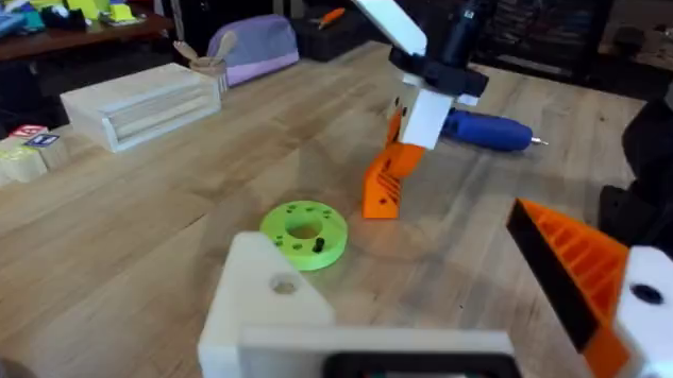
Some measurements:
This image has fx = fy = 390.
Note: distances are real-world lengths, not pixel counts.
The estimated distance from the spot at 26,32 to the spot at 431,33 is 58.9 in.
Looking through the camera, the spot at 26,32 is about 49.9 in away.
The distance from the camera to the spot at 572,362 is 12.1 in.
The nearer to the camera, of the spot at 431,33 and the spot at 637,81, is the spot at 431,33.
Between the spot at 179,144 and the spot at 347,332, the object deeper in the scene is the spot at 179,144.
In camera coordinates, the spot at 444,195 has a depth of 18.7 in.
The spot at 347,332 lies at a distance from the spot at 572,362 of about 11.5 in.
